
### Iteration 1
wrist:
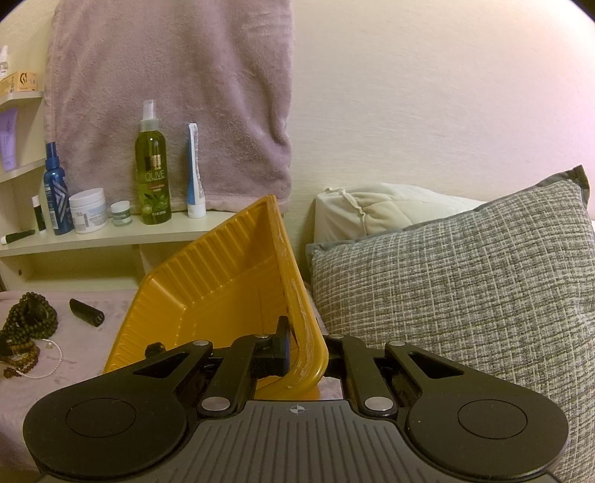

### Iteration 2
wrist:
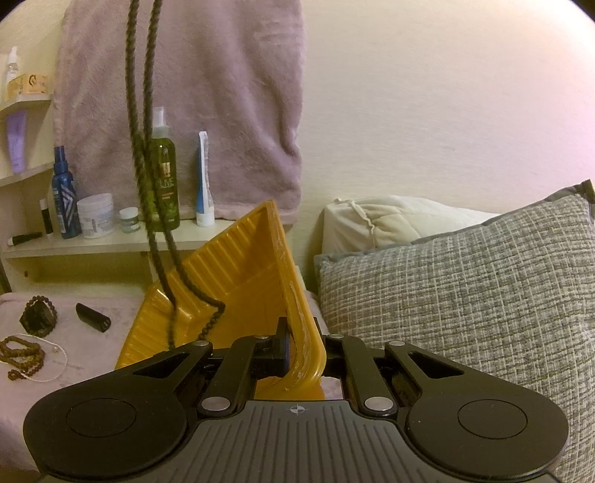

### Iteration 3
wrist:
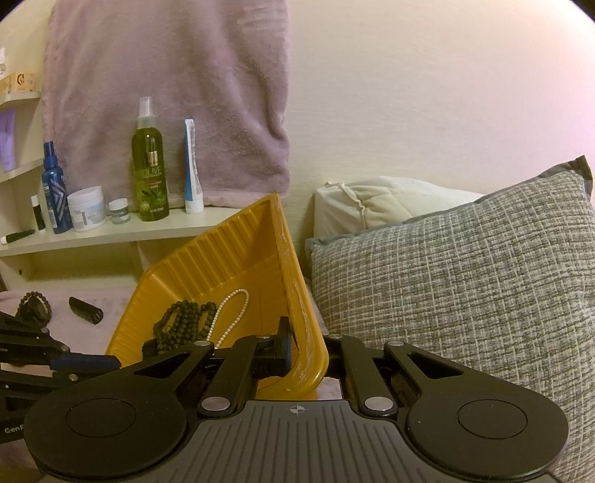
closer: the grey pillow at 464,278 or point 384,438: point 384,438
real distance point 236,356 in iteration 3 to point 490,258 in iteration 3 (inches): 9.5
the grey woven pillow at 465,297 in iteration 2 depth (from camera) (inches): 9.1
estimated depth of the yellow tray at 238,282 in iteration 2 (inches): 13.5
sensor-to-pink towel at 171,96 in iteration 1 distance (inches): 12.7
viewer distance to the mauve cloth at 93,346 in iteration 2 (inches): 10.8
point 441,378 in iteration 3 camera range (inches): 2.4
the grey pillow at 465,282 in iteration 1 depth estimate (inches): 9.0
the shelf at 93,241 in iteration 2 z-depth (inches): 13.1
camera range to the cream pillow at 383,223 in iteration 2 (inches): 14.9
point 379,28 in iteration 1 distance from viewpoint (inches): 13.8
